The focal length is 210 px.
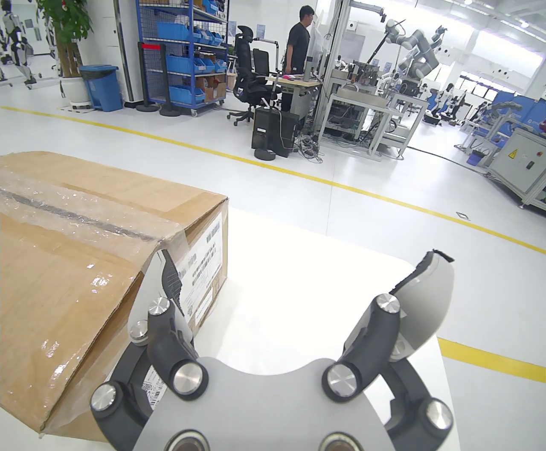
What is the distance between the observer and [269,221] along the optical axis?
0.490m

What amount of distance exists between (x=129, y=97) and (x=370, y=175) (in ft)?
11.000

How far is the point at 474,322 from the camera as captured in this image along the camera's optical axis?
41.91 inches

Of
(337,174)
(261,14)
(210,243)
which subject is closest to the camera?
(210,243)

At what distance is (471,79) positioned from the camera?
4.024 metres

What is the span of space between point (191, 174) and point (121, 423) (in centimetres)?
189.9

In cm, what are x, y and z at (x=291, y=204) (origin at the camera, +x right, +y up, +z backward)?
(20.2, 17.9, -165.1)

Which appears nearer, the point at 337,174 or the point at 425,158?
the point at 337,174

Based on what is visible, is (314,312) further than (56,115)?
No

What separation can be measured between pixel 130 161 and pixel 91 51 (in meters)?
2.079

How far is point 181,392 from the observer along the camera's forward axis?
0.186 ft

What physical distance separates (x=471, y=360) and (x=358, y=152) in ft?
8.054

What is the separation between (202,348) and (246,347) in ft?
0.197

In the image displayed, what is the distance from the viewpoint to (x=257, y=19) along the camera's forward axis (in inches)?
160.97

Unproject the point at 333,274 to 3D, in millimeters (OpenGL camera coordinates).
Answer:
(131, -92, -403)

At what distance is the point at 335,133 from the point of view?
3.136 m

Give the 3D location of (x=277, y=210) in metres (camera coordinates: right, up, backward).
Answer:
(0.084, 0.124, -1.571)

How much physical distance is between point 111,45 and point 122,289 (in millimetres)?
3693

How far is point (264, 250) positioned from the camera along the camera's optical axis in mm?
421

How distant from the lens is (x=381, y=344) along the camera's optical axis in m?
0.069

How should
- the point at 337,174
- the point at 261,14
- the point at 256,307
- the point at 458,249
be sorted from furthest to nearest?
the point at 261,14 > the point at 337,174 > the point at 458,249 > the point at 256,307

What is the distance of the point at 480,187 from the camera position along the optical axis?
254.0cm

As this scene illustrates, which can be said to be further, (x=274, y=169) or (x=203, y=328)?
(x=274, y=169)
